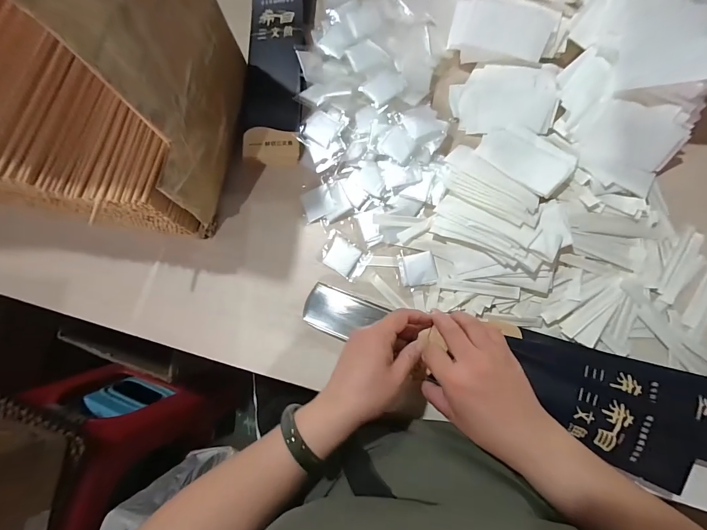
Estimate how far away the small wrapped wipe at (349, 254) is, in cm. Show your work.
Opposite edges: (325, 245), (363, 270)
True size: about 6.0 cm
Apparent size = sqrt((363 - 325)^2 + (270 - 245)^2) = 45 px
Focal length: about 330 px
Distance = focal length * true size / apparent size = 330 * 6.0 / 45 = 44.0 cm
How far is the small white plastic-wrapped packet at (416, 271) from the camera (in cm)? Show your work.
Opposite edges: (400, 274), (436, 267)
True size: about 4.6 cm
Apparent size = sqrt((436 - 400)^2 + (274 - 267)^2) = 37 px
Distance = focal length * true size / apparent size = 330 * 4.6 / 37 = 41.0 cm
